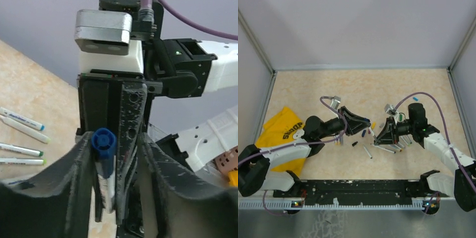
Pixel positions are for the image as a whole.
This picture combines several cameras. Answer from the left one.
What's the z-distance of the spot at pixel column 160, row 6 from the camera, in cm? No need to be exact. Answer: 26 centimeters
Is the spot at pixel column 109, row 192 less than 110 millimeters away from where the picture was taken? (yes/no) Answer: no
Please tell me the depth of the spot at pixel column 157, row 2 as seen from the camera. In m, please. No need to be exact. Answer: 0.25 meters
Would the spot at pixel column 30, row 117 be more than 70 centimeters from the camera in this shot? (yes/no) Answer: no
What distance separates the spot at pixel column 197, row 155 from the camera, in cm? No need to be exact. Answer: 44 centimeters
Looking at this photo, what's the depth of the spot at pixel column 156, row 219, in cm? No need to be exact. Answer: 6 centimeters
